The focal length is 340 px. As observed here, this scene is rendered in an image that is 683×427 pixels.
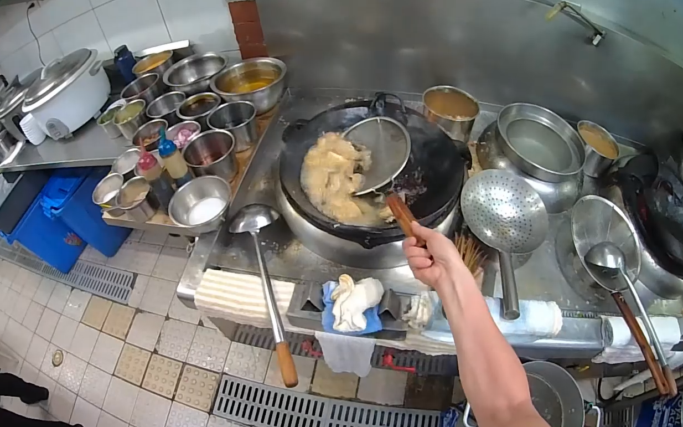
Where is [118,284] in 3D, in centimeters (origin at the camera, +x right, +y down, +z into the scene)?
(-132.4, 40.2, 167.9)

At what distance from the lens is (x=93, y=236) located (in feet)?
5.538

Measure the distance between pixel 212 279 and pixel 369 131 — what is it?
22.11 inches

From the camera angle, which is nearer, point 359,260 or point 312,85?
point 359,260

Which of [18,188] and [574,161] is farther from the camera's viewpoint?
[18,188]

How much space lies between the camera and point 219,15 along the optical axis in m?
1.163

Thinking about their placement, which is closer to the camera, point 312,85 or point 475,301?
point 475,301

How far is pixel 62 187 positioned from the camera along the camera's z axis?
1393mm

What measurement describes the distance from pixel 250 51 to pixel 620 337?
5.273ft

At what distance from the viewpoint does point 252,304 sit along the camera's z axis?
707 millimetres

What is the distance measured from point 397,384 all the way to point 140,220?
1174 mm

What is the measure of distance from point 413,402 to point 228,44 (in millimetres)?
1712

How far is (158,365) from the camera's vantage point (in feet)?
4.495

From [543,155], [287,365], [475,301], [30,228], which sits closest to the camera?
[475,301]

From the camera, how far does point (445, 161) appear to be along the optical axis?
0.834 meters

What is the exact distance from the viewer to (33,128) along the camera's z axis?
1153mm

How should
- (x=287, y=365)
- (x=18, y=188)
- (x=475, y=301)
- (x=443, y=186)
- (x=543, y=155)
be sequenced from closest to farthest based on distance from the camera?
(x=475, y=301) → (x=287, y=365) → (x=443, y=186) → (x=543, y=155) → (x=18, y=188)

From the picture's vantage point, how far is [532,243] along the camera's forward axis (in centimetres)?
79.7

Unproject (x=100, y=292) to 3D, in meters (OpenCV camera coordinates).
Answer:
(-1.482, 0.460, 1.668)

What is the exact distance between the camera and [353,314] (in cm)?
63.0

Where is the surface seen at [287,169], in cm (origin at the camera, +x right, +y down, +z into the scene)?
(-13.2, -11.1, 83.5)

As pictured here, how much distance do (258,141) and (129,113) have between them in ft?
1.798

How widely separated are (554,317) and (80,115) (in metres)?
1.851
